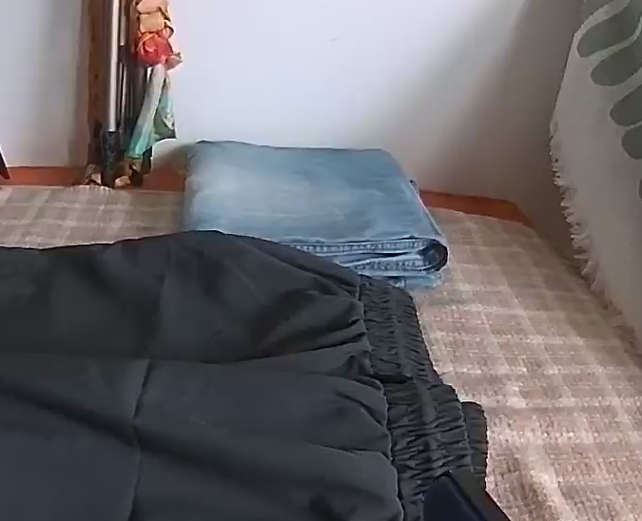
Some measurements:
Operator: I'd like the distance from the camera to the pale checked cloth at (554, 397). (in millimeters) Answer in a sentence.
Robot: Along the camera's viewing axis, the pale checked cloth at (554, 397) is 428 millimetres out.
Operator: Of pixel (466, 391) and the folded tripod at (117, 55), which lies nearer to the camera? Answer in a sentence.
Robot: Of pixel (466, 391) and the folded tripod at (117, 55), the one in front from the camera's view is pixel (466, 391).
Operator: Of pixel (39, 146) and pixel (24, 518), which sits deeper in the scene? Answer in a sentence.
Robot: Of pixel (39, 146) and pixel (24, 518), the one with the larger depth is pixel (39, 146).
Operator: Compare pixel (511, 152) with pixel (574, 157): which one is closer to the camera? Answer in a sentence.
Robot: Of pixel (511, 152) and pixel (574, 157), the shallower in depth is pixel (574, 157).
